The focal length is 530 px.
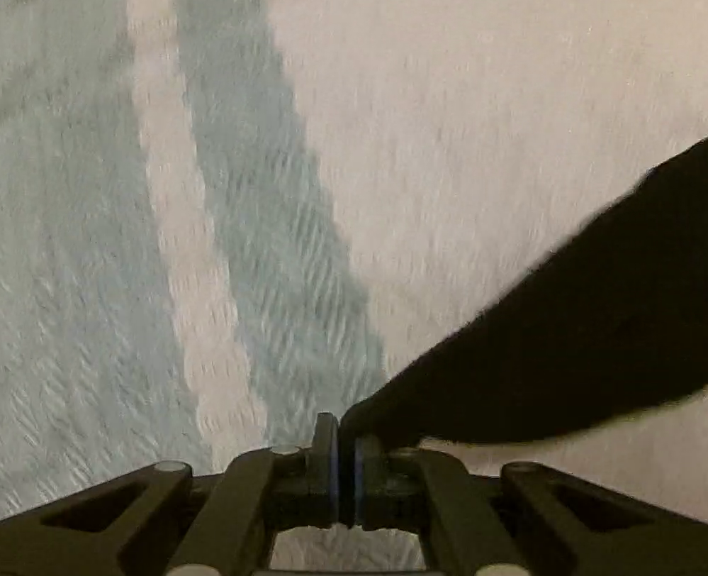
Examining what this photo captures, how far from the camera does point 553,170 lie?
28.6 cm

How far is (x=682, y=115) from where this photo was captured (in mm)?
292

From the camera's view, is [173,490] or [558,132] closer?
[173,490]

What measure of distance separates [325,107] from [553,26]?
0.574 ft

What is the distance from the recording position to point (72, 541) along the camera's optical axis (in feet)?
0.207

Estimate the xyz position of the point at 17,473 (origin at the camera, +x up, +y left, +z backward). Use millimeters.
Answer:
(-108, 200, -253)

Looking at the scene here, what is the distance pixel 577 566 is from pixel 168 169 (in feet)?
1.006

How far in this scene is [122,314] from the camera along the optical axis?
0.279m

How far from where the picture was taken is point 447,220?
0.923ft

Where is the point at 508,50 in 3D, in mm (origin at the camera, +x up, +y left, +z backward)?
(160, -103, -318)

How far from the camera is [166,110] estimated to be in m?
0.321

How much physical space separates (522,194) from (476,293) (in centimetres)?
6.5

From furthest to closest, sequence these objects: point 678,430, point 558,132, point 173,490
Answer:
point 558,132
point 678,430
point 173,490

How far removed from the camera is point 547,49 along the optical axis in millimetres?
316

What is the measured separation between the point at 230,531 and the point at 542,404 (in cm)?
19.1

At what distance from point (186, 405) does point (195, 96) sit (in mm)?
198

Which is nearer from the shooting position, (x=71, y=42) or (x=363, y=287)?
(x=363, y=287)

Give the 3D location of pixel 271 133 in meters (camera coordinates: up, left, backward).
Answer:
(0.094, 0.050, -0.309)

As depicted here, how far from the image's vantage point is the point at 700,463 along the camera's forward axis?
0.733 ft

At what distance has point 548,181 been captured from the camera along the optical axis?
284 mm

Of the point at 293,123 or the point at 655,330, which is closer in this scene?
the point at 655,330

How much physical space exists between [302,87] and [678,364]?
0.272m

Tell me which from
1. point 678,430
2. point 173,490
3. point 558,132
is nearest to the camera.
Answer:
point 173,490
